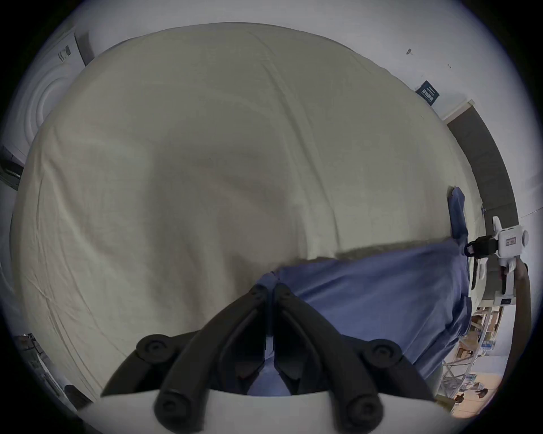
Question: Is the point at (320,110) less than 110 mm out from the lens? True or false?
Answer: false

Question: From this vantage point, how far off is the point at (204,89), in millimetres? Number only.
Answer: 141

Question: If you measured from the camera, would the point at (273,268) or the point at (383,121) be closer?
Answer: point at (273,268)

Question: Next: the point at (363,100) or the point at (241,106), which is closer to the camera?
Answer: point at (241,106)

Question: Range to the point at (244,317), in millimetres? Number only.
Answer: 67

